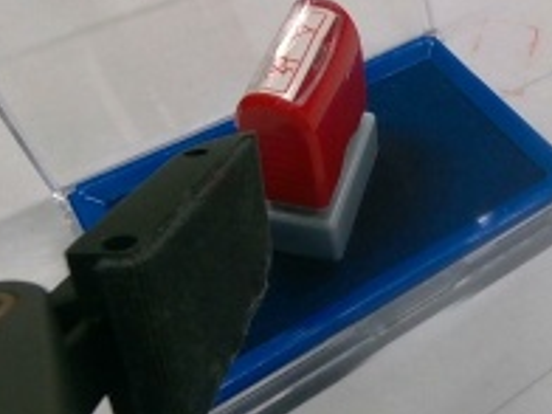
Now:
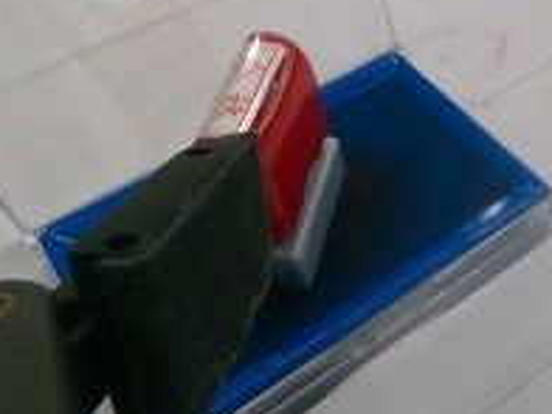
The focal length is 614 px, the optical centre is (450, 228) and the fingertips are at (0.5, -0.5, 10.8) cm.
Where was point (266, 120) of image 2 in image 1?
[314, 82]
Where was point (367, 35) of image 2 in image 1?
[404, 17]
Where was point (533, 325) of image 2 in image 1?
out of view
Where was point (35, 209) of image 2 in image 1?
[65, 169]
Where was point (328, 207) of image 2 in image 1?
[361, 181]
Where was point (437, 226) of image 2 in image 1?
[468, 209]
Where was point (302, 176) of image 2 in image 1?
[342, 146]
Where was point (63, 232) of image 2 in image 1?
[92, 192]
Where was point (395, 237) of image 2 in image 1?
[426, 217]
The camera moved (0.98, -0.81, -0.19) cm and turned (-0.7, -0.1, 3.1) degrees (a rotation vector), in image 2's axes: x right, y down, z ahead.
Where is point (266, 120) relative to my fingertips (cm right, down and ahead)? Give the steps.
In image 1: (314, 82)
Lens distortion: small
Corrected for the turn = (314, 82) rotated by (0.7, 0.1, -3.1) degrees = (307, 82)
Parallax in x = 307 - 266 = 41 px
Pixels from centre = 307 - 450 = -143 px
Depth = (focal length · move right - pixels from centre · move ahead) / parallax = (614 · 0.98 - (-143) · (-0.19)) / 41 = (601.72 - 27.17) / 41 = 574.55 / 41 = 14.0 cm
Right of the camera = (x - centre x) · depth / focal length = (266 - 450) · 14.0 / 614 = -4.2 cm
Down from the camera = (y - centre y) · depth / focal length = (120 - 228) · 14.0 / 614 = -2.5 cm
Offset = (right, down, depth) - fingertips = (-4.2, -2.5, 14.0) - (0.5, -0.5, 10.8) = (-4.7, -2.0, 3.2) cm
Would closing now pinch that exact spot? no
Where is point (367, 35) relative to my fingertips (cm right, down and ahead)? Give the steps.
In image 1: (404, 17)
Lens distortion: small
Corrected for the turn = (404, 17) rotated by (0.7, 0.1, -3.1) degrees = (393, 11)
Parallax in x = 393 - 367 = 26 px
Pixels from centre = 393 - 450 = -57 px
Depth = (focal length · move right - pixels from centre · move ahead) / parallax = (614 · 0.98 - (-57) · (-0.19)) / 26 = (601.72 - 10.83) / 26 = 590.89 / 26 = 22.7 cm
Right of the camera = (x - centre x) · depth / focal length = (367 - 450) · 22.7 / 614 = -3.1 cm
Down from the camera = (y - centre y) · depth / focal length = (35 - 228) · 22.7 / 614 = -7.1 cm
Offset = (right, down, depth) - fingertips = (-3.1, -7.1, 22.7) - (0.5, -0.5, 10.8) = (-3.6, -6.6, 11.9) cm
Would closing now pinch that exact spot? no
